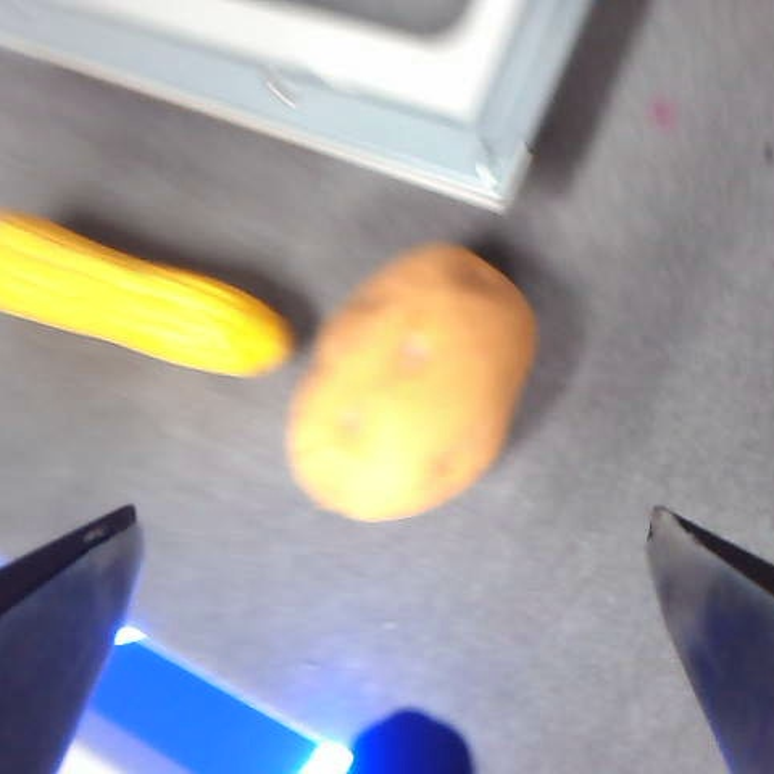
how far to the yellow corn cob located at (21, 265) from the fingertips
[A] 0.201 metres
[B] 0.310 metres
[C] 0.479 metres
[A]
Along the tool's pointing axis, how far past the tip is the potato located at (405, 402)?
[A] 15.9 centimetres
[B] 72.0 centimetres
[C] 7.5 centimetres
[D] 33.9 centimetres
[C]
